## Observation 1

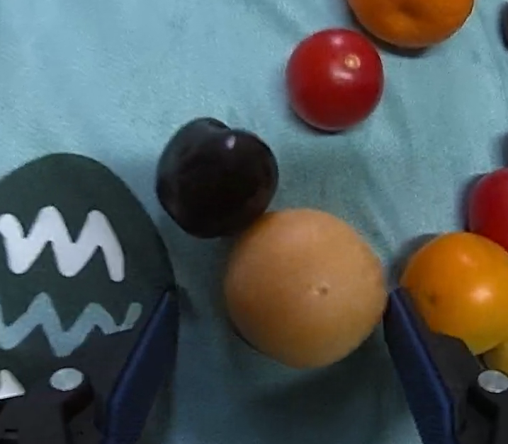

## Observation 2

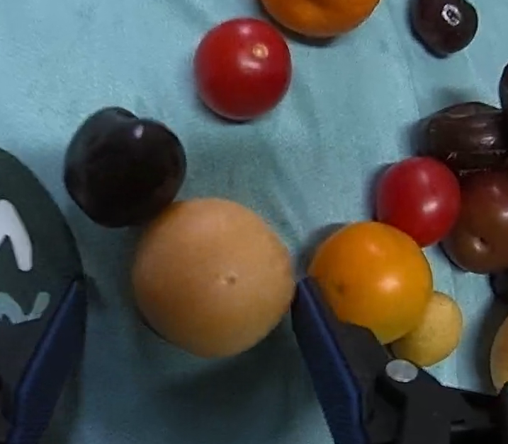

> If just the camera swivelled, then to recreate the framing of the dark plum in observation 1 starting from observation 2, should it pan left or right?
left
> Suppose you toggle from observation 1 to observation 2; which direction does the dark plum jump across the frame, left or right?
left
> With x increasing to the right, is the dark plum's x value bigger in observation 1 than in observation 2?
yes
